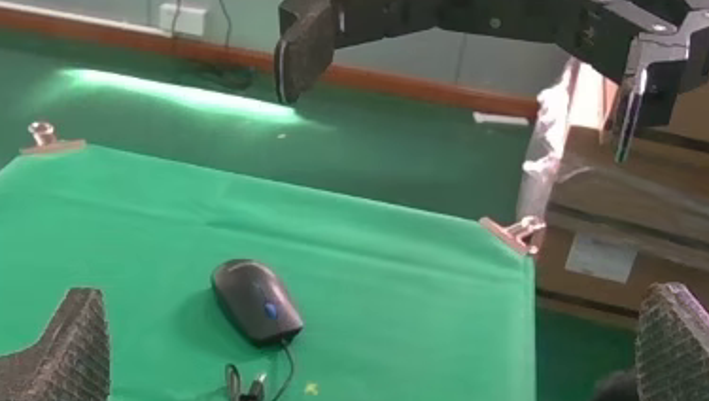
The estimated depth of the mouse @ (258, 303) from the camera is seventy-two centimetres.
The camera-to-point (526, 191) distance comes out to two hundred thirty-seven centimetres.
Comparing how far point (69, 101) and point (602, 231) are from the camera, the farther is point (69, 101).
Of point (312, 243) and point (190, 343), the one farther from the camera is point (312, 243).
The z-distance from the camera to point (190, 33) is three hundred thirty-two centimetres.
